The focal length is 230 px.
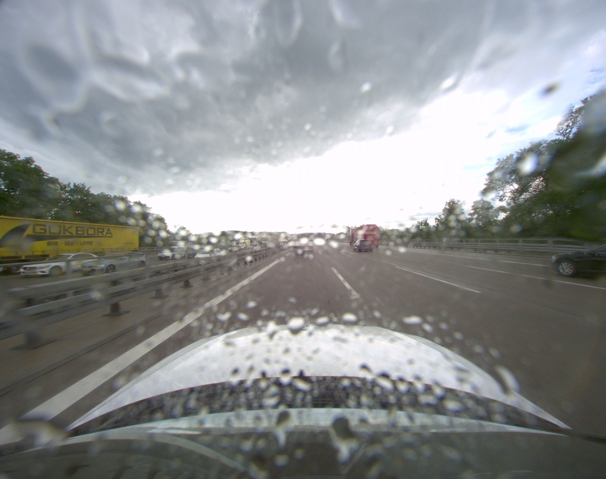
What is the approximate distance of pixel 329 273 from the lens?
31.4 feet

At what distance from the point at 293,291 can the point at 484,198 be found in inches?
2958

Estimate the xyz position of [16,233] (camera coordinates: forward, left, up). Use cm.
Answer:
(1641, 2106, 33)

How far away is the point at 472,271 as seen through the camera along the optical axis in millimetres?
9882

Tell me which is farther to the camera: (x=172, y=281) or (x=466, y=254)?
(x=466, y=254)

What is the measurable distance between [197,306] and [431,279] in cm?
759

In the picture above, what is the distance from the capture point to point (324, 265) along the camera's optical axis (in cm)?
1316

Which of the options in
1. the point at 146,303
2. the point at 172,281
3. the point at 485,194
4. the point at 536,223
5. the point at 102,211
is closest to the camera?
the point at 146,303

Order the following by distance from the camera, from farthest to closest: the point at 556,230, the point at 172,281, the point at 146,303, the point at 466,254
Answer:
1. the point at 556,230
2. the point at 466,254
3. the point at 172,281
4. the point at 146,303

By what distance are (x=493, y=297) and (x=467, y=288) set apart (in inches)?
38.2

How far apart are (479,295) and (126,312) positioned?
809 cm

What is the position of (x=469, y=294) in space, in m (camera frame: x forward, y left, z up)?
(5.79, -4.15, -1.43)

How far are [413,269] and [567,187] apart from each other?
60.3 ft

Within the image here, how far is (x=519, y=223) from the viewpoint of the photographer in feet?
84.3

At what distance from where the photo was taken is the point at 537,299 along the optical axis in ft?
17.1

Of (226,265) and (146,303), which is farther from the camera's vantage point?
(226,265)

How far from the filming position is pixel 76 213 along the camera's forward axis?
42.7 meters

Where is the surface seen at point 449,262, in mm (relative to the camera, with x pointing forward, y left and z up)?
(13556, -8534, -1408)

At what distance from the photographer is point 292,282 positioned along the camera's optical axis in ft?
26.1

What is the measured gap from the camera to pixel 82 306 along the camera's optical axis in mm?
3583

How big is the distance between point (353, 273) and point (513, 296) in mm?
5123

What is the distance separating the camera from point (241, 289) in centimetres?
691

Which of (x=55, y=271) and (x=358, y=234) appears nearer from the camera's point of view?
(x=55, y=271)
